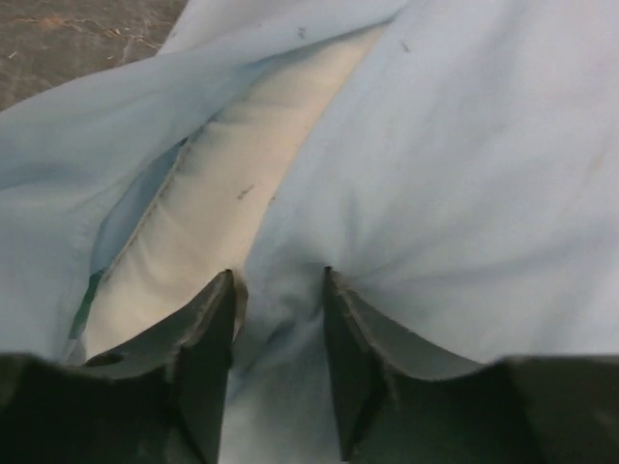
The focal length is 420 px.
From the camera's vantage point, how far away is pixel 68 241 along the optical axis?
0.586 feet

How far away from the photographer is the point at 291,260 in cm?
14.2

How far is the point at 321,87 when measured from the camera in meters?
0.160

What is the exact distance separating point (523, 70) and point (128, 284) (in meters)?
0.173

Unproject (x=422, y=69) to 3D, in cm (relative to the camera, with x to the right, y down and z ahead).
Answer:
(3.9, -5.6, 14.6)

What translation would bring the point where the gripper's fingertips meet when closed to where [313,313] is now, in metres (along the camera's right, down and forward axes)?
(0.012, 0.011, -0.006)

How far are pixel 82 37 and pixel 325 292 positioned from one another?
0.297 metres

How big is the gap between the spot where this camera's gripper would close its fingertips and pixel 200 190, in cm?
5.3

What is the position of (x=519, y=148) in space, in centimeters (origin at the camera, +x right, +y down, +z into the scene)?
(6.7, -2.7, 13.8)

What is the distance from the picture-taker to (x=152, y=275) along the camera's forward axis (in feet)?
0.563

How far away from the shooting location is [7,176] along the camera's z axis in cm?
15.6

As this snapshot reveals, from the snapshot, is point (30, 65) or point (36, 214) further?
point (30, 65)

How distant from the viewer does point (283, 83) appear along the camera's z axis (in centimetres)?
16.8

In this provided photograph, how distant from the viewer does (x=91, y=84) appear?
0.509 ft

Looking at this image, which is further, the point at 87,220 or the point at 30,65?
the point at 30,65

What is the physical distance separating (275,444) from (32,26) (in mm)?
342

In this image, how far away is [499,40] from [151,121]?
0.136 meters

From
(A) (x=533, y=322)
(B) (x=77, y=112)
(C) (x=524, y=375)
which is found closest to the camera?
(C) (x=524, y=375)

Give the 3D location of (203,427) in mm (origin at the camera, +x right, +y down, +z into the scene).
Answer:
(-21, 39, 82)

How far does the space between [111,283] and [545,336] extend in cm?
16.9

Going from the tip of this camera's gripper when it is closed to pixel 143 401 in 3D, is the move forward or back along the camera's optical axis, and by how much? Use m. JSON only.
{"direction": "back", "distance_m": 0.102}

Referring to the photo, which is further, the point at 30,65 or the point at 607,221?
the point at 30,65

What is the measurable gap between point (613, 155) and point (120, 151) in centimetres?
18.3

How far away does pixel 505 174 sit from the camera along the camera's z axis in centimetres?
13.7

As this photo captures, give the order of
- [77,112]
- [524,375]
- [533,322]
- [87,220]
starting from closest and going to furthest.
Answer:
[524,375] → [533,322] → [77,112] → [87,220]

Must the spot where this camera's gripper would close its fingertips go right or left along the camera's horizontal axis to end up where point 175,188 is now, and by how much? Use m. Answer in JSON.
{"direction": "left", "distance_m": 0.048}

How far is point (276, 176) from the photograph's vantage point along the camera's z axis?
0.503ft
